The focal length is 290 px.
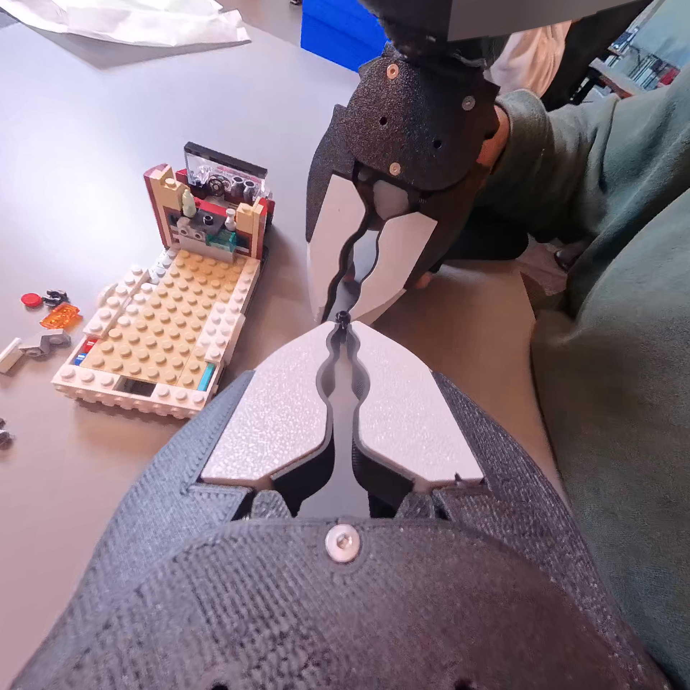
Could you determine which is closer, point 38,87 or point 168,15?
point 38,87

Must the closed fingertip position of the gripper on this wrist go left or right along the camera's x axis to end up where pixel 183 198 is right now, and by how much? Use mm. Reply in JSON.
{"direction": "left", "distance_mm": 92}

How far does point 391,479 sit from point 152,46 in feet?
1.74

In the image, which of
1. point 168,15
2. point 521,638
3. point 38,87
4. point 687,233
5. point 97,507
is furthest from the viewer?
point 168,15

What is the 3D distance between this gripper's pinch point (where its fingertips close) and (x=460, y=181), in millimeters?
98

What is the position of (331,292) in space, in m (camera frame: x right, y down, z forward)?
(-0.009, -0.034, 0.190)

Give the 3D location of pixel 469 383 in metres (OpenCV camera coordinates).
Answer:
(0.097, 0.030, 0.225)

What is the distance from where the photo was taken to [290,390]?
8.8 centimetres

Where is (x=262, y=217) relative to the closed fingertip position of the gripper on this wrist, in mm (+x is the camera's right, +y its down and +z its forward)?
(-48, -66, 26)

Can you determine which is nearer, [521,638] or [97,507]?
[521,638]

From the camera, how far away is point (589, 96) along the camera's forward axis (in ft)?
9.62

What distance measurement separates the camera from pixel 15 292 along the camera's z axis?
160 mm

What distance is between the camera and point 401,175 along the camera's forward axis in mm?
154

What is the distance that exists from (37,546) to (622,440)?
0.30 metres

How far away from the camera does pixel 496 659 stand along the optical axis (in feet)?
0.13

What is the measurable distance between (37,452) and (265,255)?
16.7 centimetres

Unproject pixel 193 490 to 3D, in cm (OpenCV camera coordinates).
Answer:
(-3.2, 3.1, 6.2)

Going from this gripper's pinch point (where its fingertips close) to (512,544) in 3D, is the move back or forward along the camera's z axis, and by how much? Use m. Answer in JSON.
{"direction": "back", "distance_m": 0.091}

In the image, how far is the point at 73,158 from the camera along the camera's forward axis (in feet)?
0.72

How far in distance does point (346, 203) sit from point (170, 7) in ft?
1.42

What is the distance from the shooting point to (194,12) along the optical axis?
376mm

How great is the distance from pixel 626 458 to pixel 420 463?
18.7cm

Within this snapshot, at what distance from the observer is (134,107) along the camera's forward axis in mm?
275

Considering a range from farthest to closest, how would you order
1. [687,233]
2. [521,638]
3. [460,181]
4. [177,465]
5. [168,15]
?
[168,15] → [687,233] → [460,181] → [177,465] → [521,638]

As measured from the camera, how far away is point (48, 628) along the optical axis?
0.10 metres

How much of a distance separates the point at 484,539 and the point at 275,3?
1.11 m

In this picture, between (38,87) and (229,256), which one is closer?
(229,256)
